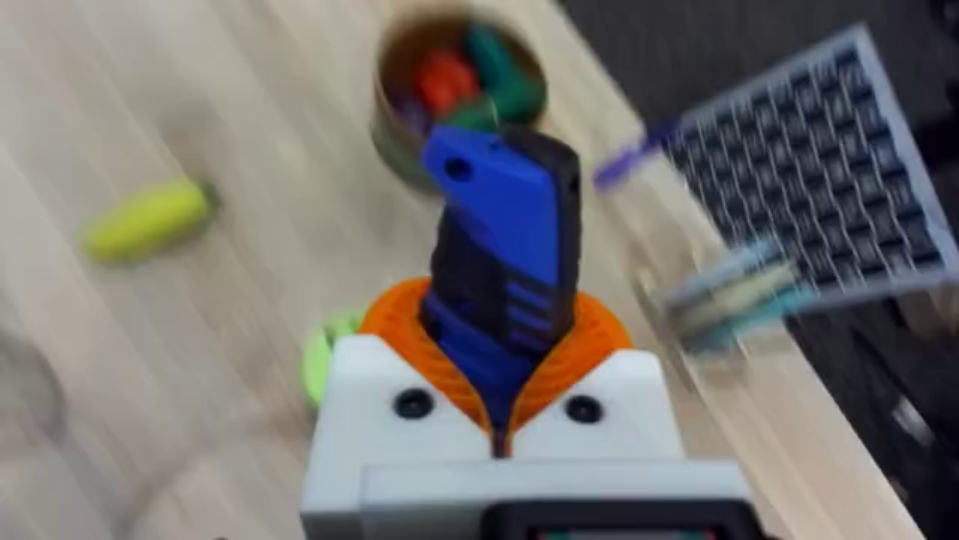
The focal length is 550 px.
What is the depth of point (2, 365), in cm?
36.0
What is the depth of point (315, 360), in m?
0.404
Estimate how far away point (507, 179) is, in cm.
15.1
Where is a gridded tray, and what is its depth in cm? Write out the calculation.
Pixel: (794, 152)
Opposite edges: (759, 77), (869, 296)
Size in the image = sqrt((869 - 759)^2 + (296 - 77)^2) = 245 px
True size: about 62.2 cm
Depth = focal length * true size / size in the image = 550 * 62.2 / 245 = 139.6 cm
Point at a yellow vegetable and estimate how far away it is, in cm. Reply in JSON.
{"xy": [171, 209], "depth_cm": 39.1}
